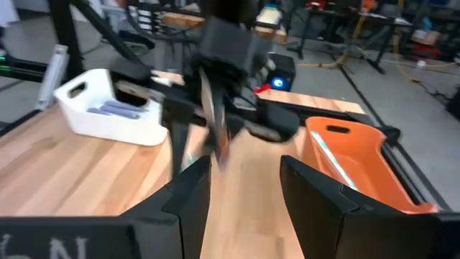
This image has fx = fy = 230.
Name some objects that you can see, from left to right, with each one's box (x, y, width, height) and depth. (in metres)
1. white plastic bin: [55, 69, 112, 77], 0.417 m
2. black box with blue light: [265, 53, 30, 39], 1.895 m
3. orange plastic bin: [303, 117, 135, 97], 0.454 m

